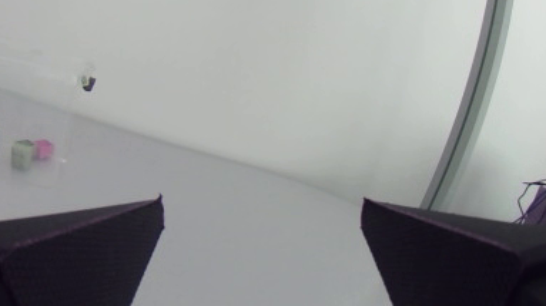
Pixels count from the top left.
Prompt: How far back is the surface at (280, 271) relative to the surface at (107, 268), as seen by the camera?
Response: Depth-wise, the surface at (280, 271) exceeds the surface at (107, 268) by 36 centimeters.

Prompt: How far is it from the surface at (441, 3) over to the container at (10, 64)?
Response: The estimated distance from the container at (10, 64) to the surface at (441, 3) is 99 centimeters.

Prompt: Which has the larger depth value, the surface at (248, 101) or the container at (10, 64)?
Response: Of the surface at (248, 101) and the container at (10, 64), the camera is farther from the surface at (248, 101).

